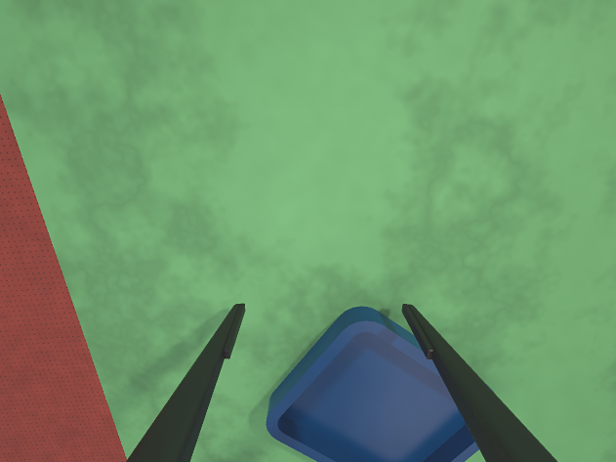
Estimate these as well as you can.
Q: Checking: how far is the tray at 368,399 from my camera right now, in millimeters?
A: 164 millimeters
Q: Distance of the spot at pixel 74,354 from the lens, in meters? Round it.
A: 1.26 meters
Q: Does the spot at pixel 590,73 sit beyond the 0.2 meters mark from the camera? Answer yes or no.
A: no
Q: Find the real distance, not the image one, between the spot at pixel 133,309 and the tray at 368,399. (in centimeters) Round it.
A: 14 centimeters
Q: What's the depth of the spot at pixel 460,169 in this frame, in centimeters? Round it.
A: 13 centimeters
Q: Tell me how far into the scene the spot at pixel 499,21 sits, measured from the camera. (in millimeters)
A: 113 millimeters
